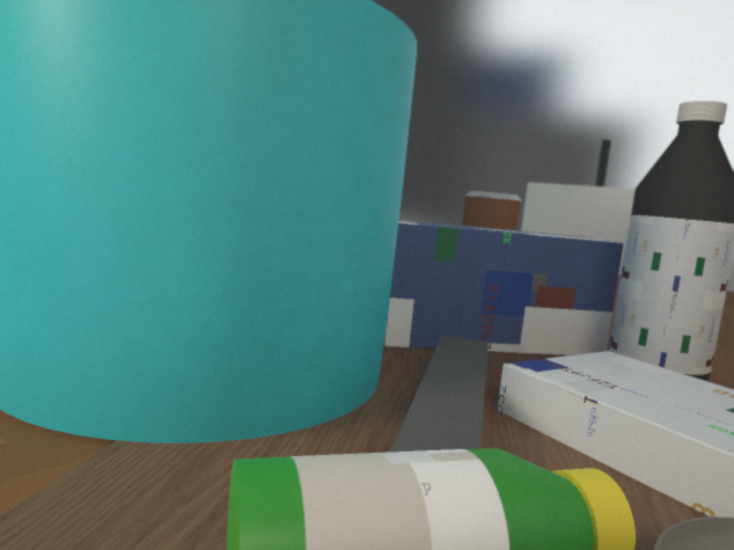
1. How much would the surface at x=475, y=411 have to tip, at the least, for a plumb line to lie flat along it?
About 90°.
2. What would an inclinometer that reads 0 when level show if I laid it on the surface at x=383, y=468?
About 7°.
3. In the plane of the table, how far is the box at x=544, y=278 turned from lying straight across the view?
About 10°.
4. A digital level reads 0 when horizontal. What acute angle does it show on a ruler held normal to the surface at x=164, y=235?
About 1°.
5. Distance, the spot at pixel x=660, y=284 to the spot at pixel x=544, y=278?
About 0.089 metres.
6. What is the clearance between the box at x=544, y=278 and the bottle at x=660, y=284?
About 0.019 metres.
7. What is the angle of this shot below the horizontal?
About 8°.
